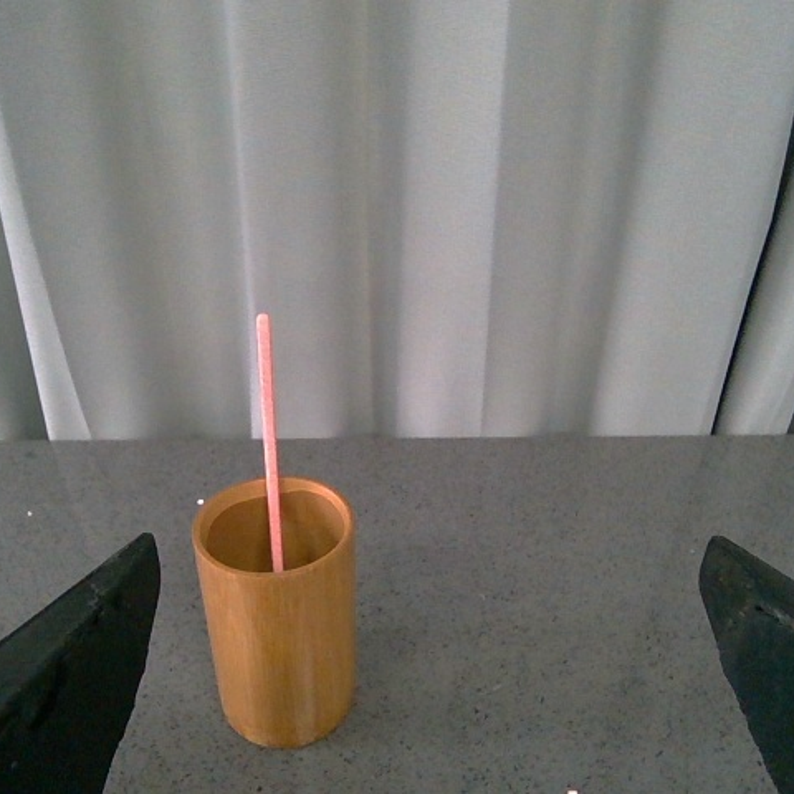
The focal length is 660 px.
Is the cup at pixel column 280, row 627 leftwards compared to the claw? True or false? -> True.
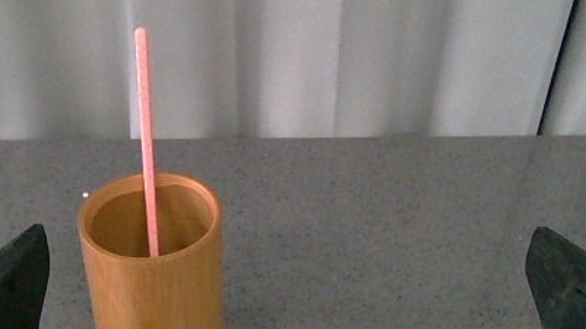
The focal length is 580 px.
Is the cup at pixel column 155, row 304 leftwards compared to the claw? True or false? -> True.
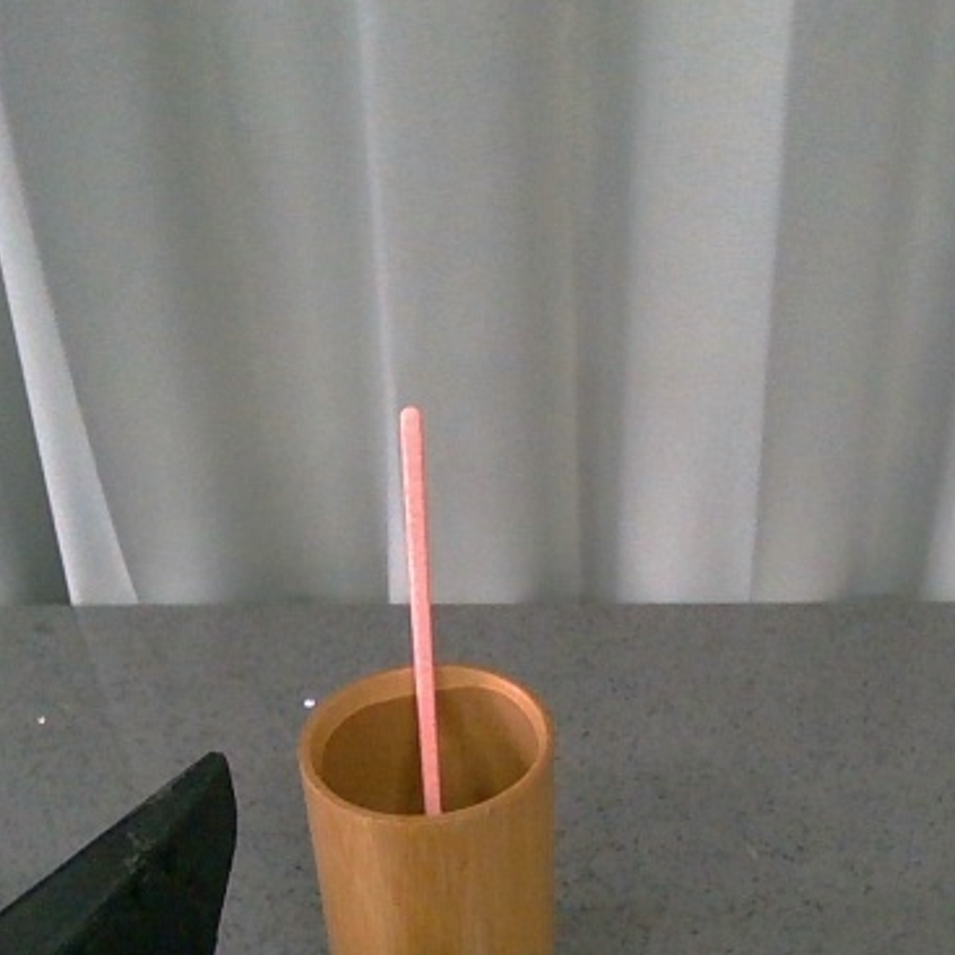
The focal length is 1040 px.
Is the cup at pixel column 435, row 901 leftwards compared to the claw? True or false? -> True.
